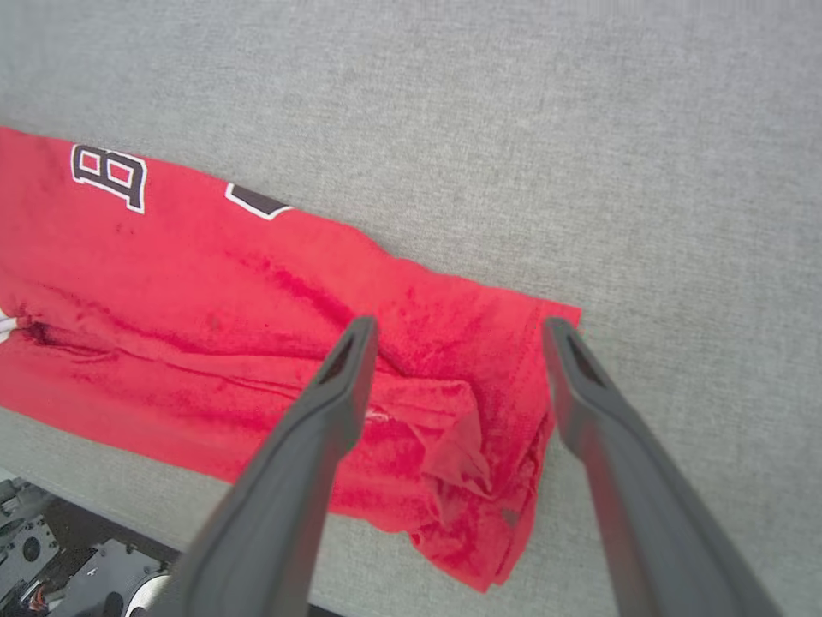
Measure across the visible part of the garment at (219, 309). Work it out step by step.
Real size ≈ 14.0 cm
Edges: (165, 461), (261, 195)
Apparent size = √((261 − 165)² + (461 − 195)²) = 283 px
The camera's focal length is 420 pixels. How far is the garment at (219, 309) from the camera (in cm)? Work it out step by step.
Depth = focal length × real size / apparent size = 420 × 14.0 / 283 = 20.8 cm
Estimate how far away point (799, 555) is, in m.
0.16
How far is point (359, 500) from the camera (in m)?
0.18
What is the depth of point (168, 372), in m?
0.20
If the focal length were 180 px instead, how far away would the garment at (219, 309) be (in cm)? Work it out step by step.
Depth = focal length × real size / apparent size = 180 × 14.0 / 283 = 8.9 cm
